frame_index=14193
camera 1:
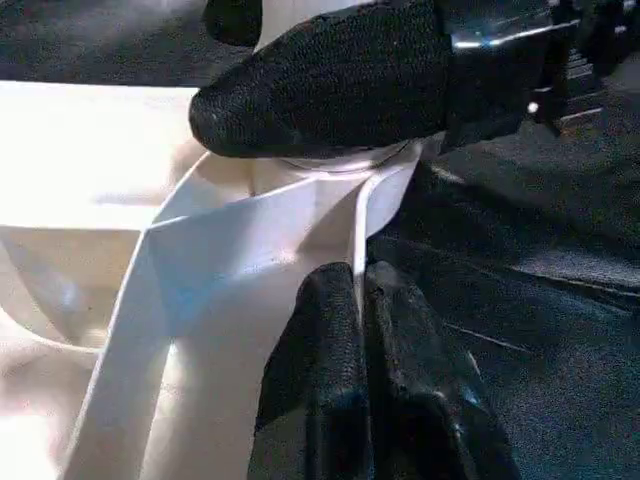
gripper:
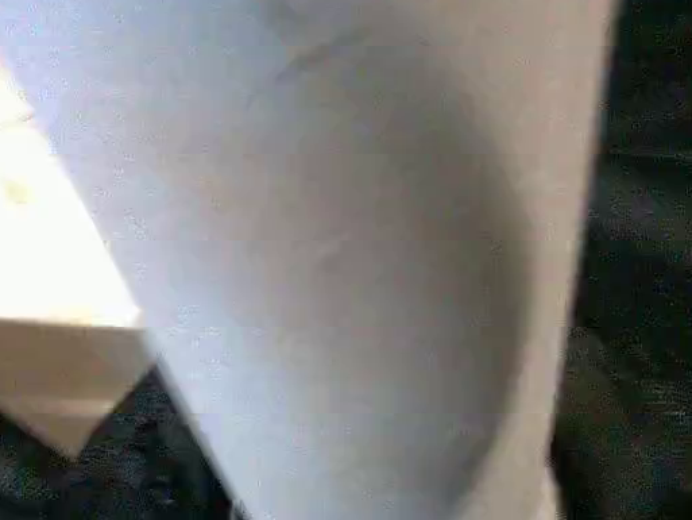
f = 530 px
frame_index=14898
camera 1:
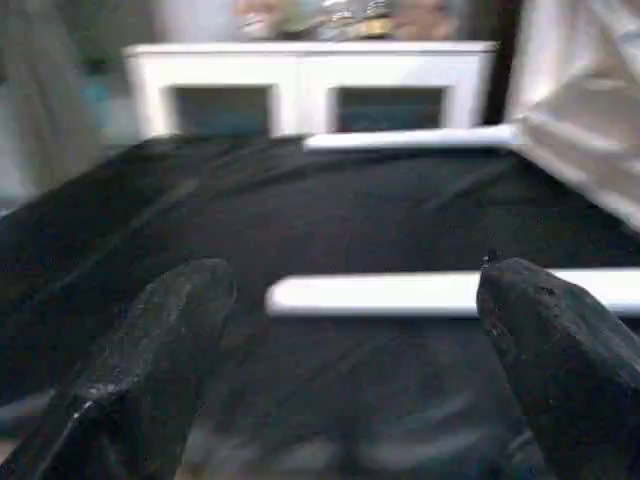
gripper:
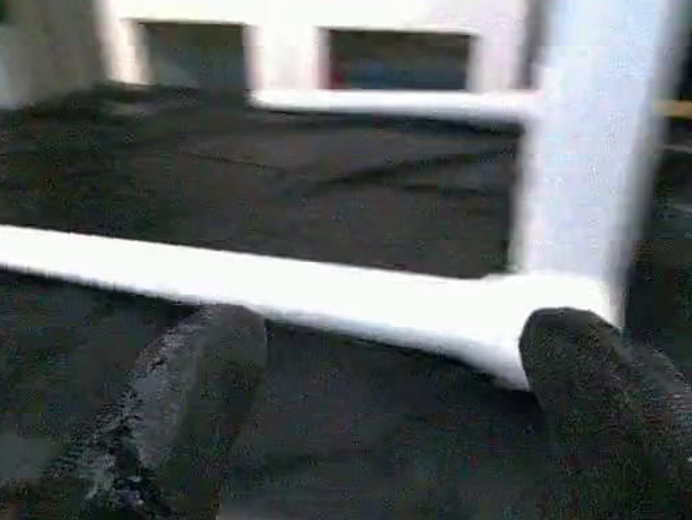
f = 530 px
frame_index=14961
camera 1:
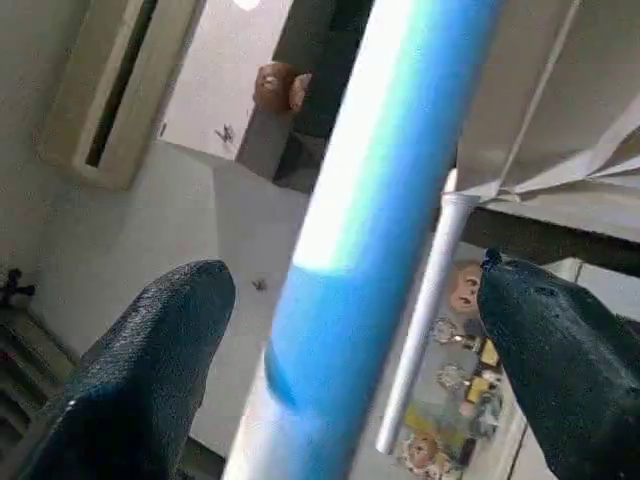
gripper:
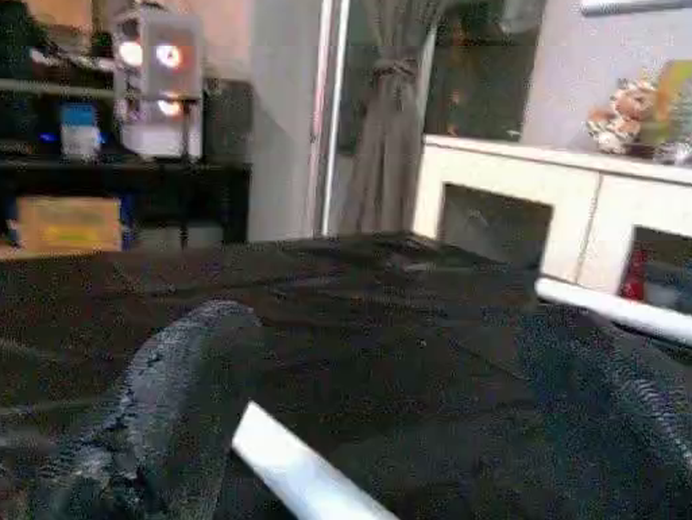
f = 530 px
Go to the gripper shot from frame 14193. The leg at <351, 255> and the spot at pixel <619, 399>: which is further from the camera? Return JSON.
{"value": "spot at pixel <619, 399>"}
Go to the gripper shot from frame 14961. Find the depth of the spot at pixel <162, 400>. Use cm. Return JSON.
{"value_cm": 7.0}
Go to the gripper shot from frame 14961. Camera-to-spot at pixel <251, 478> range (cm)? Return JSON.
{"value_cm": 26.4}
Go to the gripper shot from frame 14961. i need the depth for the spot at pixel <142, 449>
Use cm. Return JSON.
{"value_cm": 6.2}
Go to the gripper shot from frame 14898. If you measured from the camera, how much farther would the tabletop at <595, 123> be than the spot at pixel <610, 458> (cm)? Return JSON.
{"value_cm": 13.9}
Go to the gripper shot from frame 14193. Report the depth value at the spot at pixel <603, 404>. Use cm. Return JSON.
{"value_cm": 7.4}
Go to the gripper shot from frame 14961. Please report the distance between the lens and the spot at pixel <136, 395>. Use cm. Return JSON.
{"value_cm": 7.0}
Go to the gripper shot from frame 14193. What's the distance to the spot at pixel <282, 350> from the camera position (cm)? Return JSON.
{"value_cm": 5.5}
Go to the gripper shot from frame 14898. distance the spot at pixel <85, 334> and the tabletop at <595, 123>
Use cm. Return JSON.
{"value_cm": 25.0}
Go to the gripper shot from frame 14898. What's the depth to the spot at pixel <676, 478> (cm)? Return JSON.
{"value_cm": 6.2}
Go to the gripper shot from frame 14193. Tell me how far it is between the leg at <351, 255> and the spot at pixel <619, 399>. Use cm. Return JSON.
{"value_cm": 4.8}
